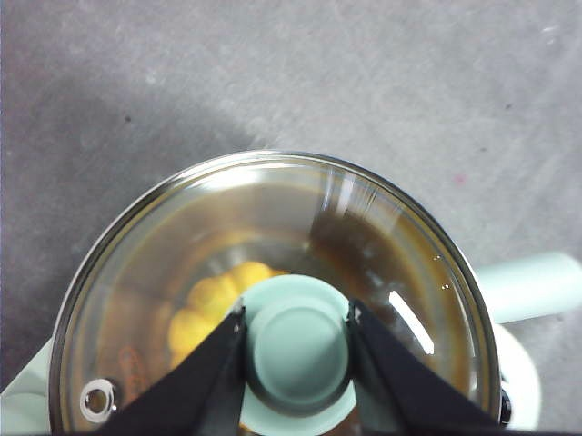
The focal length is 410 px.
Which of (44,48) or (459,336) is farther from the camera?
(44,48)

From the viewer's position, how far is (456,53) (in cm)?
37.9

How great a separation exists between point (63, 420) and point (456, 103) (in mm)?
357

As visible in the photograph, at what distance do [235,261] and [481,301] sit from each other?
0.097 meters

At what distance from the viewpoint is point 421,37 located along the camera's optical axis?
37.8 cm

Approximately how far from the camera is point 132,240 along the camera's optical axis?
6.08 inches

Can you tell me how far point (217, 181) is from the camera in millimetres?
164

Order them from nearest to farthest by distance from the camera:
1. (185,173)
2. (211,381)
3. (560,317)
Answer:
(211,381)
(185,173)
(560,317)

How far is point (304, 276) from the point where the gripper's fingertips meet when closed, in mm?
12

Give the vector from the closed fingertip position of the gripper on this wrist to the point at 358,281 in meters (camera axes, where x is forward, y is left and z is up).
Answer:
(0.053, -0.025, 0.003)

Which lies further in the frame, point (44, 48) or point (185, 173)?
point (44, 48)

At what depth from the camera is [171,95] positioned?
33.0 centimetres

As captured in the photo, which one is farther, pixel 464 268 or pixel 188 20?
pixel 188 20

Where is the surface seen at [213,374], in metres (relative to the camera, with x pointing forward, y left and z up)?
(0.085, 0.017, -0.032)

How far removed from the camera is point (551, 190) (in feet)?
1.173

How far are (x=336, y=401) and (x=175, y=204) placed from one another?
0.304 feet

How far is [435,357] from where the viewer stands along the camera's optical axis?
0.162 metres

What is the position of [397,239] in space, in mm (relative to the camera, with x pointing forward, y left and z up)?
(173, -42, -9)

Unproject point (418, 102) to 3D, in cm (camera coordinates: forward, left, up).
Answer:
(36.1, -10.5, 10.1)

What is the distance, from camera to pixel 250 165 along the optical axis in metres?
0.167

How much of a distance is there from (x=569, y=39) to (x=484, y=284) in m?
0.334

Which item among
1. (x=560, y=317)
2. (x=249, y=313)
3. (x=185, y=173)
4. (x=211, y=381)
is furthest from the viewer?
(x=560, y=317)

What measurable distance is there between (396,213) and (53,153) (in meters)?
0.262

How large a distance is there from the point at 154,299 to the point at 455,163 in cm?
28.2

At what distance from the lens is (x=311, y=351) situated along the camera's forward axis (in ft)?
0.356

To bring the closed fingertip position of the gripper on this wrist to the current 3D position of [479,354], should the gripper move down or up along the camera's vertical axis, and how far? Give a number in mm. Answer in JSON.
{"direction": "down", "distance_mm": 22}

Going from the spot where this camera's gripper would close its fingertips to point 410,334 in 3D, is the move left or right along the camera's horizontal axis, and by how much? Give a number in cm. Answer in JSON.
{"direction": "right", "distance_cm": 4.4}
